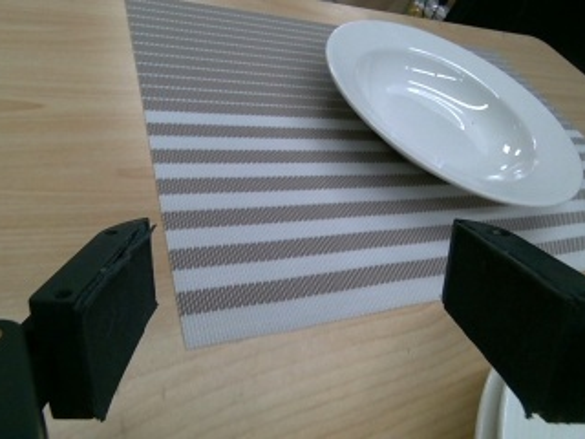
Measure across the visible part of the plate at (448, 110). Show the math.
Physical size ≈ 20.4 cm
Edge pixels: (329, 37), (577, 189)
Size in the image = √((577 - 329)² + (189 - 37)²) = 291 px
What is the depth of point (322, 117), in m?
0.29
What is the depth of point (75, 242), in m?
0.18
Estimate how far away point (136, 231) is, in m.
0.09
